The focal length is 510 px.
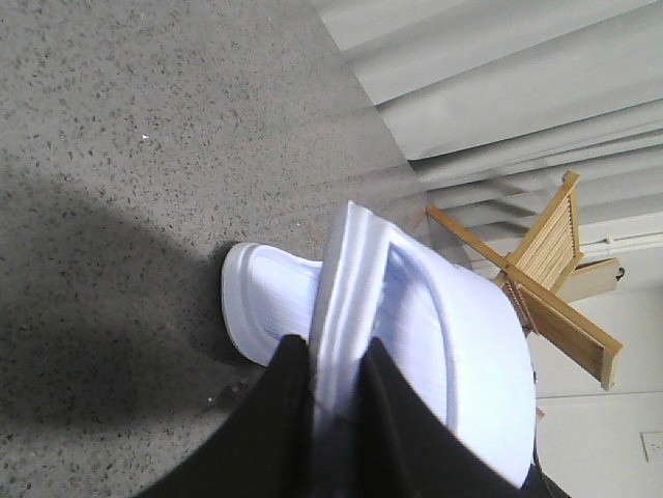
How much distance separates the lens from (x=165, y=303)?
0.295 metres

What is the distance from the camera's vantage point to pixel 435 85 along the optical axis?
0.774 metres

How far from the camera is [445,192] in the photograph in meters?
1.091

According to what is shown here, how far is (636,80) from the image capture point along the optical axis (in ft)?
2.477

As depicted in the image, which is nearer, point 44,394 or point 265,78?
point 44,394

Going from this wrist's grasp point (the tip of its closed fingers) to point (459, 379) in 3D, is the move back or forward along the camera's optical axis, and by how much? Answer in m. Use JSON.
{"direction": "forward", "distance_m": 0.018}

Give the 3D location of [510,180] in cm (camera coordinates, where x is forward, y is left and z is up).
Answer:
(104.4, -36.3, 9.8)

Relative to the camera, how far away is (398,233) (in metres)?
0.149

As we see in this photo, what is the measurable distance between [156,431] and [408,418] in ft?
0.762

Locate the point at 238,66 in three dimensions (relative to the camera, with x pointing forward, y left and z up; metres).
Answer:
(0.424, 0.077, 0.133)

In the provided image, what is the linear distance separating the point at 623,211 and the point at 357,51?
0.788 meters

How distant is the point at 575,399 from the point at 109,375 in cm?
178.0

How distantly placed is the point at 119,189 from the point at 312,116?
1.006ft

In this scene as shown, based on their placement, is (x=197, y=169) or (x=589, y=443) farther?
(x=589, y=443)

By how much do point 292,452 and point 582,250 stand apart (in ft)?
4.609

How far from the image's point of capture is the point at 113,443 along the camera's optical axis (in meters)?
0.247

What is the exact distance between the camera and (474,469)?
0.223 feet

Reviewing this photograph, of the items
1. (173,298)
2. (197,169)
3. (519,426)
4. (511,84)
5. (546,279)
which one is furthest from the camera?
(546,279)

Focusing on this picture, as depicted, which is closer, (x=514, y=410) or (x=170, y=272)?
(x=514, y=410)

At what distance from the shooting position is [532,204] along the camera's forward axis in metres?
1.133

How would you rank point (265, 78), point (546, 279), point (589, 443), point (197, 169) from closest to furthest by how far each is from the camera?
point (197, 169), point (265, 78), point (546, 279), point (589, 443)

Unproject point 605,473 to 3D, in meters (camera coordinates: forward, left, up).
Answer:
(1.599, -0.849, -0.760)

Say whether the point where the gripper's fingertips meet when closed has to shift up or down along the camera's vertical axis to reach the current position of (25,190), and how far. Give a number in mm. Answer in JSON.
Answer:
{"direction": "up", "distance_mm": 50}

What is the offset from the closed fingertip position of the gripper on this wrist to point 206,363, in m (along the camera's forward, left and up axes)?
(0.202, 0.078, -0.051)

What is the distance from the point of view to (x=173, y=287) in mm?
303

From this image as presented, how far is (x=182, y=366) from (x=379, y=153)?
533 millimetres

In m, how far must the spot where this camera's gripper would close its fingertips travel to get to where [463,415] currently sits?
0.041
